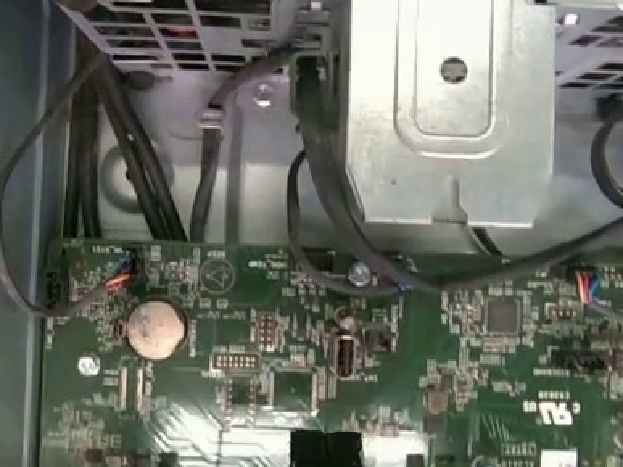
[request] For a two-finger grasp, how wide is the coin battery?
[1] 2 in
[2] 1 in
[reply] [2]
[request] For this photo, is the metal drive cage or the coin battery closer to the camera?
[1] the metal drive cage
[2] the coin battery
[reply] [1]
[request] how far is it the metal drive cage at (x=453, y=55) to the coin battery at (x=156, y=326)
[1] 3 in
[2] 11 in
[3] 22 in
[4] 5 in
[reply] [4]
